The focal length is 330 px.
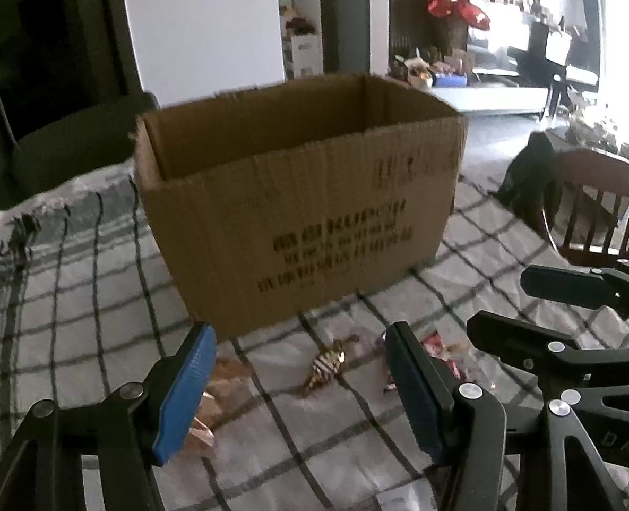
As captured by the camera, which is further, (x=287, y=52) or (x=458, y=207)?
(x=287, y=52)

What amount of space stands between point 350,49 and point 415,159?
316.0cm

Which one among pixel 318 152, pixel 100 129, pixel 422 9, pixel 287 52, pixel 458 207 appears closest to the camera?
pixel 318 152

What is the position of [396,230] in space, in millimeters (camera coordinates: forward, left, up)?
(249, -64, 19)

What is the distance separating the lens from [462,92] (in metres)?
2.069

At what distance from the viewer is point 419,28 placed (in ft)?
6.546

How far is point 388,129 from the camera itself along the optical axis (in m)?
0.184

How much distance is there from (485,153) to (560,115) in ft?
6.545

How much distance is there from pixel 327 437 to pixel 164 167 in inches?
10.29

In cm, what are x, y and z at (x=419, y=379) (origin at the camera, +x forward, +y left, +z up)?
(8.1, -2.8, -3.3)

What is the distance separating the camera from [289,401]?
0.216m

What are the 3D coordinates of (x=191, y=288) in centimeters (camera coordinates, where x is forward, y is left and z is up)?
(19.8, 7.8, -2.2)

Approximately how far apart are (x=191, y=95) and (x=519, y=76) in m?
3.247

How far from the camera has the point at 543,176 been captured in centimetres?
39.8

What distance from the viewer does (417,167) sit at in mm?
213

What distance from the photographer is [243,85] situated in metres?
1.199

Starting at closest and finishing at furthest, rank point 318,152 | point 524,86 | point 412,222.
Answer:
point 318,152, point 412,222, point 524,86

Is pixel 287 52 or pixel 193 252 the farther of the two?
pixel 287 52

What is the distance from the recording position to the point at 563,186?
0.425 m

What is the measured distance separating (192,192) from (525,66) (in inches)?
152.07

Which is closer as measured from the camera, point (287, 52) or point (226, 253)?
point (226, 253)

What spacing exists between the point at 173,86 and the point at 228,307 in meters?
1.204

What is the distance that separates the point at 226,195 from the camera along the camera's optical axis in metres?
0.165
